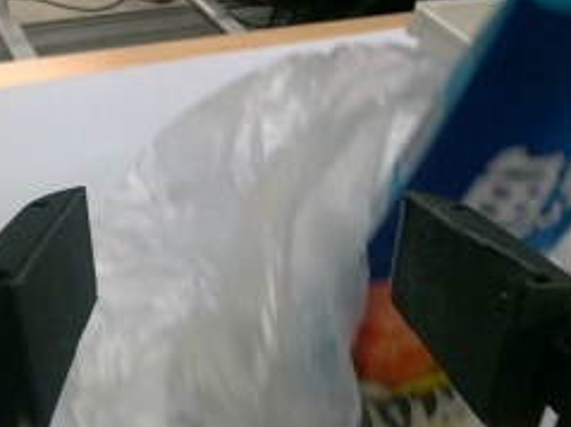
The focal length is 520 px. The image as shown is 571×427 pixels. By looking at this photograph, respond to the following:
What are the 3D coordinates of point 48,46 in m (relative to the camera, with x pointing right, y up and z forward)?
(-0.745, 0.529, 1.567)

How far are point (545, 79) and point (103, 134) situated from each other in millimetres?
300

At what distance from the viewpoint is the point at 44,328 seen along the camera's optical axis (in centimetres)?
7.7

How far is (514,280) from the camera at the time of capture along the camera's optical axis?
0.265 ft

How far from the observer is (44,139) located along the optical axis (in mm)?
349

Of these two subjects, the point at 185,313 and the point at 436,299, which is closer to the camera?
the point at 436,299

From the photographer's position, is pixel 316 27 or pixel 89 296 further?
pixel 316 27

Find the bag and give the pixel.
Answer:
[266,249]

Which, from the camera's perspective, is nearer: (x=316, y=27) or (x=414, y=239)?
(x=414, y=239)

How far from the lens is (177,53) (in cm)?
48.7

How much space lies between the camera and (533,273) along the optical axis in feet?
0.265

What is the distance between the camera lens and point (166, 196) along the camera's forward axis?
31.9 cm

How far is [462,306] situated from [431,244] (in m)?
0.014

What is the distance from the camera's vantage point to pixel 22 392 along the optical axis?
0.073m

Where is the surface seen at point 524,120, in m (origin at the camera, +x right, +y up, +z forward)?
(0.065, 0.026, 0.156)

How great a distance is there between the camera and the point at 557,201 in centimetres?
19.9

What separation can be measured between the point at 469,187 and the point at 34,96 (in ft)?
1.100
